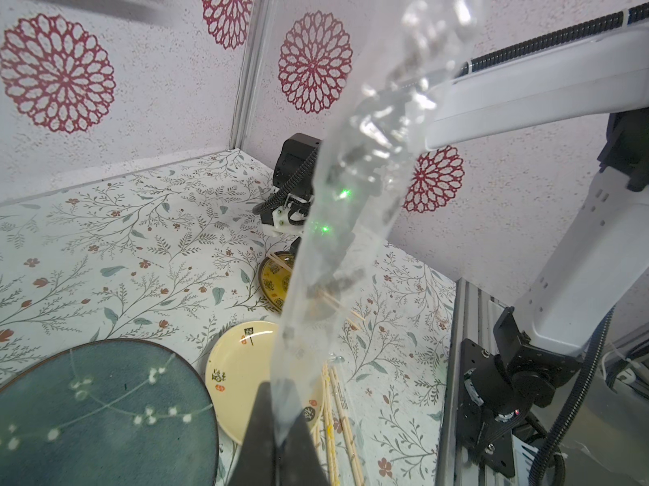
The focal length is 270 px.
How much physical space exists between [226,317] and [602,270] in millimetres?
422

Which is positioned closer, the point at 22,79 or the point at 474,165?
the point at 22,79

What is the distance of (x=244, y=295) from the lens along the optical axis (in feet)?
1.401

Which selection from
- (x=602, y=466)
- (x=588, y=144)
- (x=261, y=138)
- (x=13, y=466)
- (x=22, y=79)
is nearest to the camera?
(x=13, y=466)

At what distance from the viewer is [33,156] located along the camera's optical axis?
39.6 centimetres

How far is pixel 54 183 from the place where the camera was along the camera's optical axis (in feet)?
1.437

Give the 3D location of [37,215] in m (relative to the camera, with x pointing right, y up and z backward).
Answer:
(-0.462, 0.041, -0.373)

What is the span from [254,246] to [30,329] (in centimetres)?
33.5

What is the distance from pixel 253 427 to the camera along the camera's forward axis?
0.067 metres

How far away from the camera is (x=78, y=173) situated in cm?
47.0

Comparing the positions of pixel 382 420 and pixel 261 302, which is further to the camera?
pixel 261 302

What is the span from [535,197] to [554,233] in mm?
81

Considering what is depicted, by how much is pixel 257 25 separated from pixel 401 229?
2.045 ft

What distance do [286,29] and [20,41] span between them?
0.552m

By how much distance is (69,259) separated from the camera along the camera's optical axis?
1.140ft

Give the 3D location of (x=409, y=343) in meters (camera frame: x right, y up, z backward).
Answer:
(0.141, -0.162, -0.498)

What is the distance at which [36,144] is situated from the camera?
39.3 cm

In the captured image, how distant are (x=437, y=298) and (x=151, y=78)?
74.2 cm

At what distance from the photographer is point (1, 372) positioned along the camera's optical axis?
0.233m

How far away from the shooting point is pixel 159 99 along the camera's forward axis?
552 millimetres

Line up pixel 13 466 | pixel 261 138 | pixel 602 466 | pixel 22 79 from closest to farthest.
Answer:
pixel 13 466, pixel 22 79, pixel 602 466, pixel 261 138

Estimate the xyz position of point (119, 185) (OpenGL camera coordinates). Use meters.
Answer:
(-0.418, 0.110, -0.499)
